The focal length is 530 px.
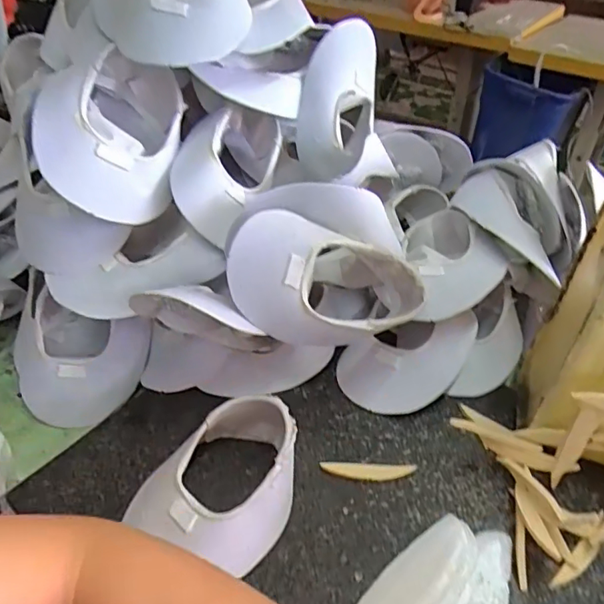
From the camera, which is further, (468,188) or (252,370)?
(468,188)

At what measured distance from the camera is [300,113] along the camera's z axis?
534 mm

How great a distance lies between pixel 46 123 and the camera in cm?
44.2

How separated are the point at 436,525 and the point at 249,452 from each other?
0.516 feet

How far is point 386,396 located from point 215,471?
0.521ft

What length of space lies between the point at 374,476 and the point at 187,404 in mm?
177

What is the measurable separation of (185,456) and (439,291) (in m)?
0.25

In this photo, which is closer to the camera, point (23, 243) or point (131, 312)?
point (131, 312)

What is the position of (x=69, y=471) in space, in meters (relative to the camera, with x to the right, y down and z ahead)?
(-0.184, 0.135, 0.423)

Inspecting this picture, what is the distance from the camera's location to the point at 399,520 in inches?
14.99

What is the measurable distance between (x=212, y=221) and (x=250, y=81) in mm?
145

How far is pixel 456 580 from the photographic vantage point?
0.34m

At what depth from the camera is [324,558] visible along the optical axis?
362mm

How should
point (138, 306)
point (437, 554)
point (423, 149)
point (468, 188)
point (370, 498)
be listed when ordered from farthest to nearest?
point (423, 149), point (468, 188), point (138, 306), point (370, 498), point (437, 554)

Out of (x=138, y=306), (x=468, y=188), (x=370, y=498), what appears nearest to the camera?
(x=370, y=498)

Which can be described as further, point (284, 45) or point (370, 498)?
point (284, 45)

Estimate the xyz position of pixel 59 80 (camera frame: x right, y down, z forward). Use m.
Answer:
(-0.199, -0.182, 0.457)

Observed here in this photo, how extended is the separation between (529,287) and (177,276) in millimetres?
344

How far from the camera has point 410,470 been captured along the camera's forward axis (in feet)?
1.34

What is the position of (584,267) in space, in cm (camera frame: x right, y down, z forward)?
(23.5, -2.8, 42.6)

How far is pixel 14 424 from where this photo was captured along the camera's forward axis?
1.626ft

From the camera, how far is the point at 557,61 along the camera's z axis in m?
1.53

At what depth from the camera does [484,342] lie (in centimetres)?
49.8
